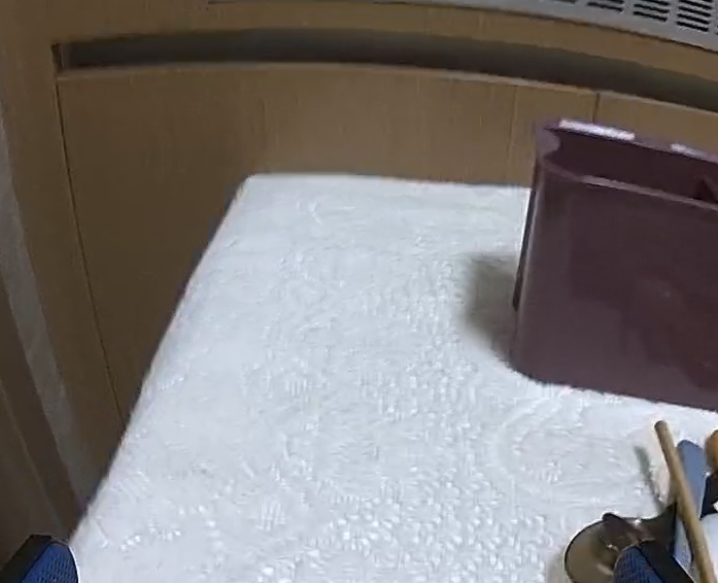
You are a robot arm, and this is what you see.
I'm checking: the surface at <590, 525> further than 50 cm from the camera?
No
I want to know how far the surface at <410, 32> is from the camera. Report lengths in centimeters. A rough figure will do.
Approximately 45 cm
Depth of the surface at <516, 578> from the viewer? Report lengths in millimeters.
Approximately 201 mm
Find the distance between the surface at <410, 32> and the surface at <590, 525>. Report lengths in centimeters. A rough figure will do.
Approximately 37 cm
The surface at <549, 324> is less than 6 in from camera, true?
No
